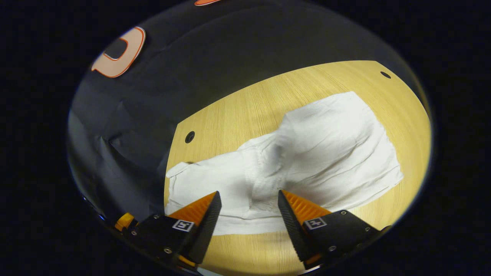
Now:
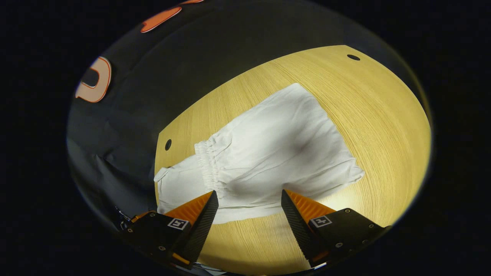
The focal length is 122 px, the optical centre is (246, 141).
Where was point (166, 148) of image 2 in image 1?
[187, 141]
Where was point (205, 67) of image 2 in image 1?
[250, 57]
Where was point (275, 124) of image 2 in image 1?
[337, 128]
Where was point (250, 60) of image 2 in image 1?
[296, 60]
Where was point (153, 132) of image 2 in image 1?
[171, 121]
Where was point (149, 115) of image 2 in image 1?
[172, 101]
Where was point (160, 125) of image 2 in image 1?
[181, 114]
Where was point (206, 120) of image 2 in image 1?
[245, 115]
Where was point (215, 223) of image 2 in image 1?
[249, 235]
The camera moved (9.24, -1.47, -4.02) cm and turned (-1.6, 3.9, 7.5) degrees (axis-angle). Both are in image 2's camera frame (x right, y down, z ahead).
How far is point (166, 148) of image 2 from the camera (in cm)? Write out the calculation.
Same point in image 1: (187, 141)
Lens distortion: too large to triangulate
Estimated depth ≈ 44.8 cm
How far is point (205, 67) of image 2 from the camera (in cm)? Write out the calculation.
Same point in image 1: (250, 57)
Lens distortion: too large to triangulate
Estimated depth ≈ 31.8 cm
